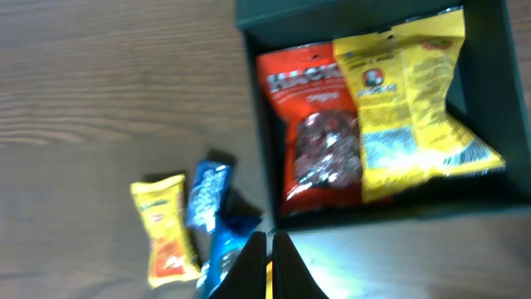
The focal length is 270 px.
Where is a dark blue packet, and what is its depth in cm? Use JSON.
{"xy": [212, 171], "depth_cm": 29.6}
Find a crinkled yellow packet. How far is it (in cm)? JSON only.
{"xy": [397, 62], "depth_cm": 23.5}
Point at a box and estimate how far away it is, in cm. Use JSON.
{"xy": [288, 23], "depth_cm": 23.4}
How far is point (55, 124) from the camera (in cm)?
37.2
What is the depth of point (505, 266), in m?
0.257
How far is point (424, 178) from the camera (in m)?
0.230
